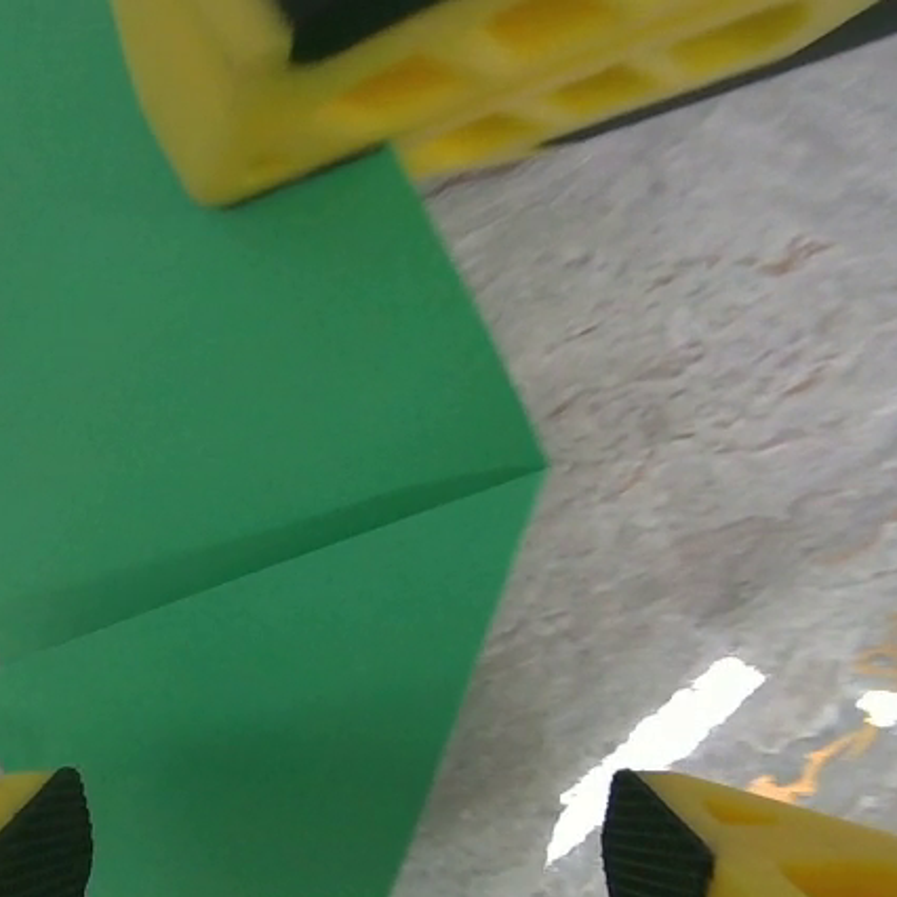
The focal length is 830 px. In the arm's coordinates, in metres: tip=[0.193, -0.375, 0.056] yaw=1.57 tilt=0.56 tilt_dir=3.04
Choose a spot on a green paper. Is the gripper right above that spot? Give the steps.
Green paper: at (177, 422)
Where the gripper would land: (331, 754)
Error right in the image ≈ -0.021 m
Error up in the image ≈ 0.046 m
Image right, in the arm's axes = (cos(yaw), sin(yaw)) = (cos(1.57), sin(1.57)) = (0.001, 1.000)
Image up, in the arm's axes = (-sin(yaw), cos(yaw)) = (-1.000, 0.001)
Move = error right × image right + error up × image up = -0.021 × (0.001, 1.000) + 0.046 × (-1.000, 0.001) = (-0.046, -0.021) m
Target = tip + move = (0.193, -0.375) + (-0.046, -0.021) = (0.147, -0.396) m
Distance to move = √((-0.046)² + (-0.021)²) = 0.051 m
Lined up (within 0.02 m)? 0.051 ≥ 0.02, so no
